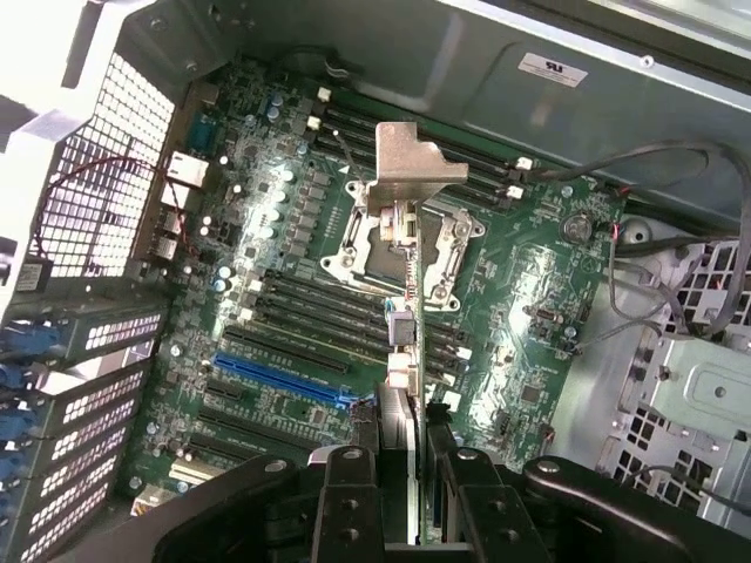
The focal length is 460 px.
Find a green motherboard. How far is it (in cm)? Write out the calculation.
Position in the image: (272, 346)
Opposite edges: (172, 272), (561, 389)
Apparent size = √((561 − 172)² + (389 − 272)²) = 406 px
Actual size ≈ 29.0 cm
Distance = focal length × actual size / apparent size = 460 × 29.0 / 406 = 32.9 cm
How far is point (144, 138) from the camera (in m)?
0.262
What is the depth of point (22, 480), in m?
0.220
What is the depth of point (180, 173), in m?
0.293
